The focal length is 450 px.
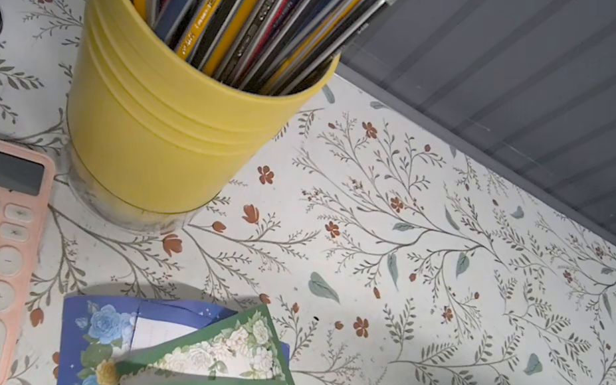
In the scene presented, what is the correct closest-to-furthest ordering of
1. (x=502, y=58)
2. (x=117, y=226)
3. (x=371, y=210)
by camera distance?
(x=117, y=226)
(x=371, y=210)
(x=502, y=58)

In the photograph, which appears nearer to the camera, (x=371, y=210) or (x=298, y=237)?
(x=298, y=237)

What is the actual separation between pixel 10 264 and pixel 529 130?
56.2 centimetres

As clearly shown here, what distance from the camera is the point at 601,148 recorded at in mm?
612

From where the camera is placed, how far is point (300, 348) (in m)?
0.33

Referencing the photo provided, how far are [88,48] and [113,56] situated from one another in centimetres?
2.5

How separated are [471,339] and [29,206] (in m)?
0.39

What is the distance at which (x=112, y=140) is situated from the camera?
0.683ft

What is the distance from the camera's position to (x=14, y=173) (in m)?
0.24

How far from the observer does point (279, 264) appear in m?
0.35

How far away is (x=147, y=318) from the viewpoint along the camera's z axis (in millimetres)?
254

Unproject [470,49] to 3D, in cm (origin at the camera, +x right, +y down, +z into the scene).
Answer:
(15.1, -12.7, 51.8)

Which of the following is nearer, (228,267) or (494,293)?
(228,267)

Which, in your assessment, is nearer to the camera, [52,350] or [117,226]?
[52,350]

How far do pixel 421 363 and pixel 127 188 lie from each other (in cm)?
29.0

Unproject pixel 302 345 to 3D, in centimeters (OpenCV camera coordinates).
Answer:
(-0.6, 10.9, 33.4)

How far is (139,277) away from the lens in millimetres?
277

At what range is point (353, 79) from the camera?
0.50 meters

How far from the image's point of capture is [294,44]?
0.729 ft

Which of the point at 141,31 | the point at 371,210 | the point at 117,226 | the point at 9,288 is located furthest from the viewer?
the point at 371,210

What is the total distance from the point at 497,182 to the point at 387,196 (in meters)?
0.18

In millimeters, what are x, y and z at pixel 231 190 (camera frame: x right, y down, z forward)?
(-62, -1, 351)

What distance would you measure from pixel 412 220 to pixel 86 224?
1.012 feet
